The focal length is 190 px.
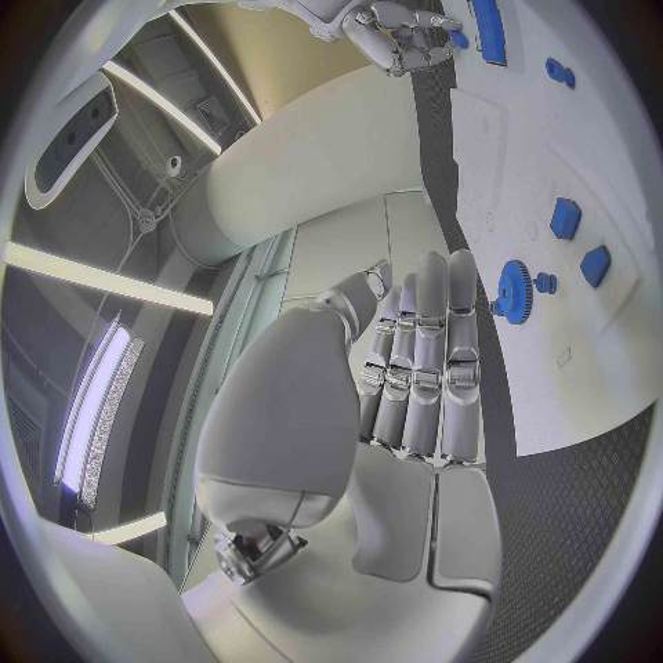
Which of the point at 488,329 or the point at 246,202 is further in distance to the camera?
the point at 246,202

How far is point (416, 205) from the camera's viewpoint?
1263mm

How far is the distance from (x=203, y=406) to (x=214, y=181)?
1319 mm

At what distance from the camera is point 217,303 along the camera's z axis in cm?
130.5

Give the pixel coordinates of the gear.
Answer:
(513,290)

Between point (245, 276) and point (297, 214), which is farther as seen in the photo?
point (245, 276)

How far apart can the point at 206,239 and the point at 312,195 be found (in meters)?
0.91

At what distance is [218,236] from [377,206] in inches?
50.53

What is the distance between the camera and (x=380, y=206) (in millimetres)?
1361

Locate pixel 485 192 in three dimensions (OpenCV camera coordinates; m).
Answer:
(0.203, -0.151, 0.179)

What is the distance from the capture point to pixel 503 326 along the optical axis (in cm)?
20.5

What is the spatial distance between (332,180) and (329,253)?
43.3cm

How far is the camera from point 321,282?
1.25m

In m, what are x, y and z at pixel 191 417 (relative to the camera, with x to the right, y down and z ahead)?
(-1.066, 0.506, 1.097)

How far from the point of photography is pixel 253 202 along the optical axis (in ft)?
3.55

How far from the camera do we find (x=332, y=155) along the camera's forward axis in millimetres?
879

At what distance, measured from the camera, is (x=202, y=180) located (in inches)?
41.36

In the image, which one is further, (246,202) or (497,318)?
(246,202)
